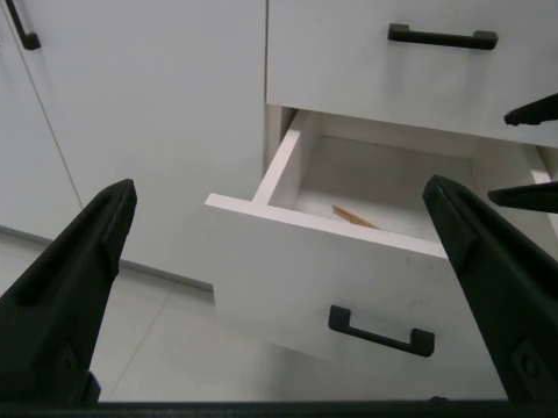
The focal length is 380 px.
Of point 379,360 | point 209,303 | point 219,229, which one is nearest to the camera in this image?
point 219,229

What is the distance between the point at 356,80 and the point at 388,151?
0.27 m

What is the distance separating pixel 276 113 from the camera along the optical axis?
506 mm

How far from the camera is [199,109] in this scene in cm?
52.3

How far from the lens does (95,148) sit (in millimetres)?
614

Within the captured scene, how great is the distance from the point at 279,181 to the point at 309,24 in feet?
0.58

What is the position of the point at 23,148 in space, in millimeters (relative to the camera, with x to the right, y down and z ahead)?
(-461, -110, 660)

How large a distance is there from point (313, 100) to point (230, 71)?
110 millimetres

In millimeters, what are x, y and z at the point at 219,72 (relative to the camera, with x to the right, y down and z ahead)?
(-78, -173, 484)

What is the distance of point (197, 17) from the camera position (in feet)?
1.47

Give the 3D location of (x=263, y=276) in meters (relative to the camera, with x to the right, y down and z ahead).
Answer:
(-0.018, 0.070, 0.393)

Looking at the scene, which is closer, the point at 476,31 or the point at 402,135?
the point at 476,31

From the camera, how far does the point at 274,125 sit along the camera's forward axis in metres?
0.52

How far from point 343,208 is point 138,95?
1.133ft

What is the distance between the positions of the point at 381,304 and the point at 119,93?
45.0 centimetres

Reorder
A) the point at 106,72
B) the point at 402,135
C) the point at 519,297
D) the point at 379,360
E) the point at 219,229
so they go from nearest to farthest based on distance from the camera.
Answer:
the point at 519,297 → the point at 219,229 → the point at 379,360 → the point at 106,72 → the point at 402,135

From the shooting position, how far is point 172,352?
745mm

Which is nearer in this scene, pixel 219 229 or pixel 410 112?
pixel 219 229

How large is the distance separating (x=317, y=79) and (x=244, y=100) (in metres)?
0.10

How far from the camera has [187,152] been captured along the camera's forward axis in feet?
1.88

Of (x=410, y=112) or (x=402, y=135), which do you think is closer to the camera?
(x=410, y=112)

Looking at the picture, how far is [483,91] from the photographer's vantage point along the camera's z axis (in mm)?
427

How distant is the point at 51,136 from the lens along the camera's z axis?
0.62 m
